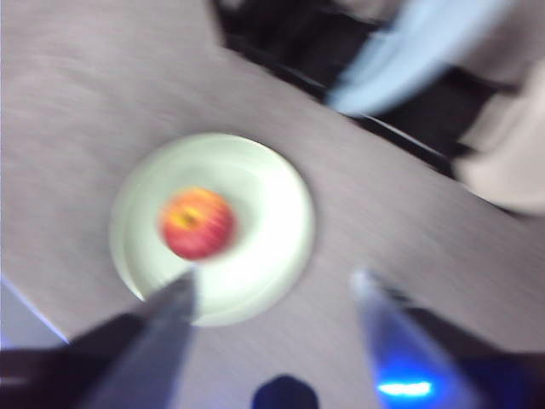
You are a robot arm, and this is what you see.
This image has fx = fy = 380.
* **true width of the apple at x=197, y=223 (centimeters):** 7
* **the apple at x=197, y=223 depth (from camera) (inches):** 14
